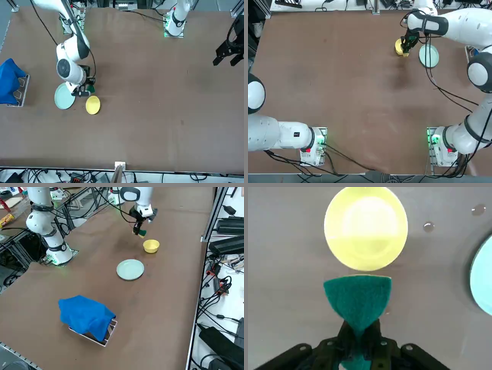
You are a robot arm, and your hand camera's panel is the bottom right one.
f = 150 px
### what is distance between the sponge at pixel (358, 299) and pixel (426, 248)
roughly 6.9 inches

### What distance is the sponge at pixel (358, 299) from the camera at?
roughly 5.2 inches

### camera to pixel (367, 291) distance pls
roughly 5.2 inches

### If I drew a straight line from pixel (441, 328) to pixel (352, 256), how long would it be?
roughly 9.1 inches

### Looking at this photo, is pixel (441, 328) farther from the camera than pixel (432, 198)? Reply YES or NO.
YES

### Of the two, pixel (426, 248) and pixel (476, 349), which one is farther back?
pixel (476, 349)

### What's the length of the vector from pixel (367, 291) to pixel (432, 198)?
roughly 7.5 inches

### Estimate how far from the lens pixel (411, 328) is.
roughly 12.2 inches

